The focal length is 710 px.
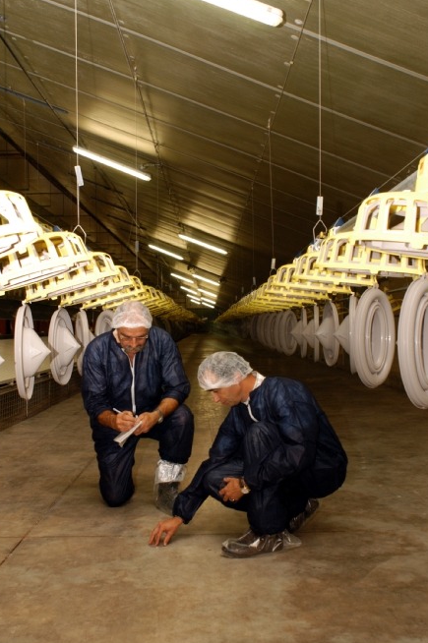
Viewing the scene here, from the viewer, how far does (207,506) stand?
4309 mm

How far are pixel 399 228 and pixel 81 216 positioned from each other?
14.9 meters

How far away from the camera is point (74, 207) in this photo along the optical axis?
16.8 m

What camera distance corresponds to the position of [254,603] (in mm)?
2842

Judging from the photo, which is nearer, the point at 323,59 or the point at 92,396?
the point at 92,396

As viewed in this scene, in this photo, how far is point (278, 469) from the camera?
3322 mm

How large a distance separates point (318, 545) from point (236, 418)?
29.4 inches

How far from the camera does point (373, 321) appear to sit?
7.04 metres

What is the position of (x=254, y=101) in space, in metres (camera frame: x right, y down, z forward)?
(0.39, -2.11, 6.84)

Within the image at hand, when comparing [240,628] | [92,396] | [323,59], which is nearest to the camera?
[240,628]

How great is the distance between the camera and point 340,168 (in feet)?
26.5

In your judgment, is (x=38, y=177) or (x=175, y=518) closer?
(x=175, y=518)

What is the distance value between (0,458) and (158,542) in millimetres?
2655

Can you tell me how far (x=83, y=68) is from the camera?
7316 millimetres

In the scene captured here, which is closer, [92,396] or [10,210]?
[10,210]

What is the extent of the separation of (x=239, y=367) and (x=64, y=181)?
38.4 feet

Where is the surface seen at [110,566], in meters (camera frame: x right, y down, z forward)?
(-0.48, 1.13, 3.29)

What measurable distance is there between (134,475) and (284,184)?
18.3 feet

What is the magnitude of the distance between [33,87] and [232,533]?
21.4 ft

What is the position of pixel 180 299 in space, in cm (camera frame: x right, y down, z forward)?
(-218, -144, 4638)

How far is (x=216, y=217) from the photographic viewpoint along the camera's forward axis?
13.7 metres

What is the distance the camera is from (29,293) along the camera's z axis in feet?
20.7

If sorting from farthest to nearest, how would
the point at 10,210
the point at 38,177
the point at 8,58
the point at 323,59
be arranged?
the point at 38,177, the point at 8,58, the point at 323,59, the point at 10,210
